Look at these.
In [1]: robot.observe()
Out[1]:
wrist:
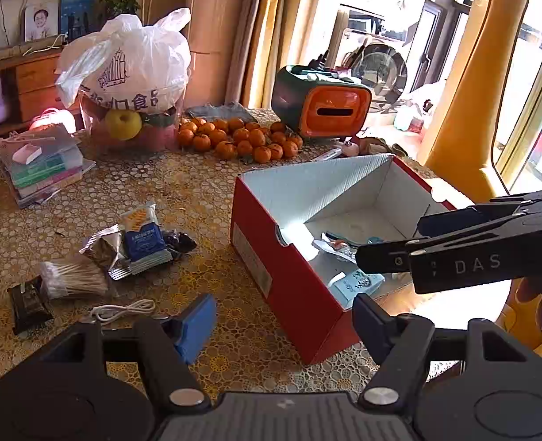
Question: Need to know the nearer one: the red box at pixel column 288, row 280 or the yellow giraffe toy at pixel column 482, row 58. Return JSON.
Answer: {"result": "red box"}

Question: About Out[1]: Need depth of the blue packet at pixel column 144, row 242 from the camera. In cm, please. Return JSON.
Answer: {"result_cm": 36.0}

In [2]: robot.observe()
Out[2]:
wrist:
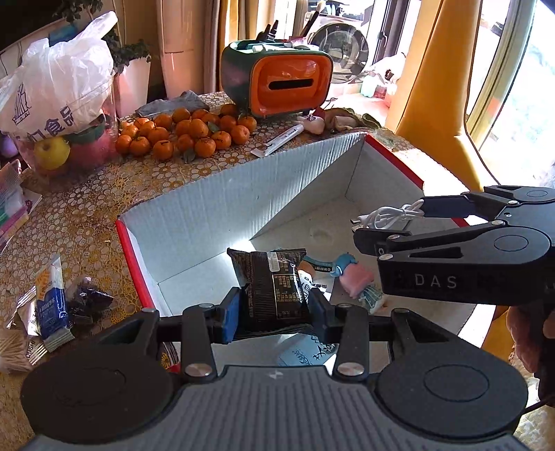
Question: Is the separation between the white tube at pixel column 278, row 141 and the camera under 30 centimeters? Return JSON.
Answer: {"result": false}

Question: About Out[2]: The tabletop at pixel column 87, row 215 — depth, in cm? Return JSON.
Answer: {"result_cm": 30.2}

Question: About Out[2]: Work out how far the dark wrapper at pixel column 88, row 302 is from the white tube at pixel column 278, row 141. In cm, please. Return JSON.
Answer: {"result_cm": 36.3}

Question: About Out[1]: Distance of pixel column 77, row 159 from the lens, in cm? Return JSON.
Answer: {"result_cm": 46.6}

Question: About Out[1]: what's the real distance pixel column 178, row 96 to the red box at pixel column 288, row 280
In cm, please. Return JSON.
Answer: {"result_cm": 40.3}

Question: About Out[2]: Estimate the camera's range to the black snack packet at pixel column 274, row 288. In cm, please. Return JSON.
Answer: {"result_cm": 14.0}

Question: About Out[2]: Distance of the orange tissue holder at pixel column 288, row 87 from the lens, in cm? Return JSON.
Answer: {"result_cm": 43.1}

